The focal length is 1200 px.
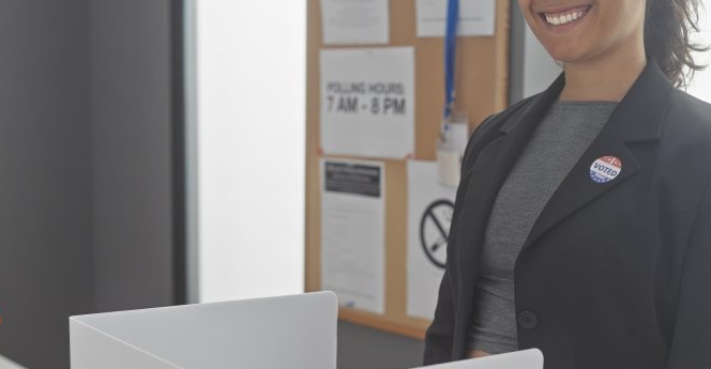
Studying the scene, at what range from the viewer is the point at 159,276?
402 cm

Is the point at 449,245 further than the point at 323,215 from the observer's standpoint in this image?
No

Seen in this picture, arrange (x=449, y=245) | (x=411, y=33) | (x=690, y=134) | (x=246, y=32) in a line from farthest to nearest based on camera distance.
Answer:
(x=246, y=32), (x=411, y=33), (x=449, y=245), (x=690, y=134)

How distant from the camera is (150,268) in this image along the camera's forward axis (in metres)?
4.06

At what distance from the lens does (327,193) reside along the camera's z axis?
3255mm

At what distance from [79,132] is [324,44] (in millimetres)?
1398

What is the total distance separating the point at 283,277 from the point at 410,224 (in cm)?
76

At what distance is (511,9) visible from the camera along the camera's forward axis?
2634mm

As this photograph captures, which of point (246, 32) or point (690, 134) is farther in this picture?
point (246, 32)

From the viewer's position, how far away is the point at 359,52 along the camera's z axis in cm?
310

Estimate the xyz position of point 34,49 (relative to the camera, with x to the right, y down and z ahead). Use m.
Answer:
(-1.08, -0.46, 4.20)

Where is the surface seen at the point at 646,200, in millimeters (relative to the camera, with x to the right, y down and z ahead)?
(333, 18, 1351)

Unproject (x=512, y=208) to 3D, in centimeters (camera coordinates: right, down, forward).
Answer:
(20, 3, 151)

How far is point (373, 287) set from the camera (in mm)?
3117

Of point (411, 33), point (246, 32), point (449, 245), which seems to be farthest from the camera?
point (246, 32)

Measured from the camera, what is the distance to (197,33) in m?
3.89

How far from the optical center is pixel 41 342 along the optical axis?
4262 mm

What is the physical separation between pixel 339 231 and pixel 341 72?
423mm

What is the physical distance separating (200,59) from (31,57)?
677 millimetres

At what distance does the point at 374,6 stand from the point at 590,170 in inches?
68.0

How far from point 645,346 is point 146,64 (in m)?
2.91

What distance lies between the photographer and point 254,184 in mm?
3713
